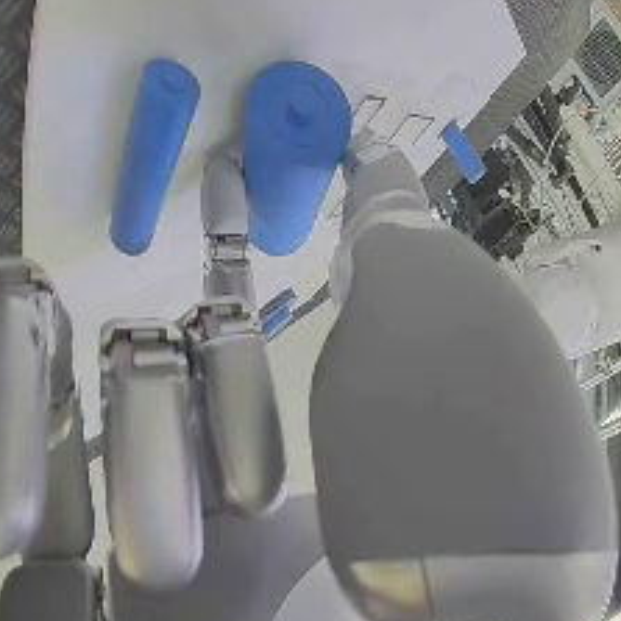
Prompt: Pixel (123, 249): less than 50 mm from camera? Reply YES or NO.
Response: NO

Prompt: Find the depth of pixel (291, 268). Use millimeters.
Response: 313

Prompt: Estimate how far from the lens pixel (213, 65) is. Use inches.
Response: 3.6

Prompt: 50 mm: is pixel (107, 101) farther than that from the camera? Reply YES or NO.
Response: YES

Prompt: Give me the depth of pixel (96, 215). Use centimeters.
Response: 10.6

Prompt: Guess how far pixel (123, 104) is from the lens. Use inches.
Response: 3.3

